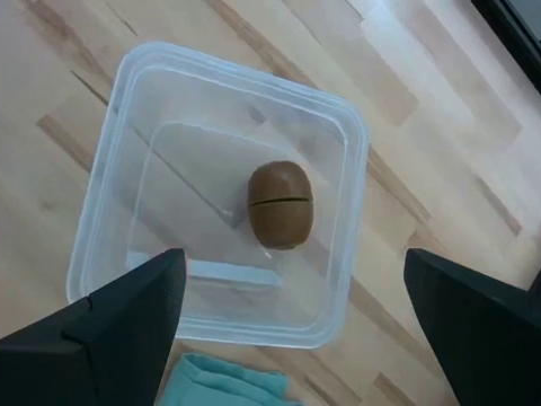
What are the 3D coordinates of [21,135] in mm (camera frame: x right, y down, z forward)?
(-173, -47, 253)

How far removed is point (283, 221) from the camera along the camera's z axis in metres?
0.256

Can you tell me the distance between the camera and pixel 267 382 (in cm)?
28.7

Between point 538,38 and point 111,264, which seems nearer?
point 111,264

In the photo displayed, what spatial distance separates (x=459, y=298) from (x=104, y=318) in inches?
2.94

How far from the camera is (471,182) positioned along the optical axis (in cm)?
37.0

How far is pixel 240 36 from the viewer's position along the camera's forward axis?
1.004ft

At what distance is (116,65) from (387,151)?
0.791ft

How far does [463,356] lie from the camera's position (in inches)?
3.25

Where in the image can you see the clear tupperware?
(222,192)

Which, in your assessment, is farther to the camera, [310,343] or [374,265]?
[374,265]

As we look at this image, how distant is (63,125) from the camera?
0.261 m

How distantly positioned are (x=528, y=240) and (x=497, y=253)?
0.046m

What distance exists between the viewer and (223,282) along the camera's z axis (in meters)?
0.289

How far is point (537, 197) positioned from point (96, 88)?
44.7 cm

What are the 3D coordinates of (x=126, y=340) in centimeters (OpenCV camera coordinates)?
(-2.7, 2.6, 6.8)

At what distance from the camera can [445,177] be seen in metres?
0.361

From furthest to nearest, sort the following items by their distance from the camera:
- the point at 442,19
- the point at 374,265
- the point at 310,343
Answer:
the point at 442,19 > the point at 374,265 > the point at 310,343
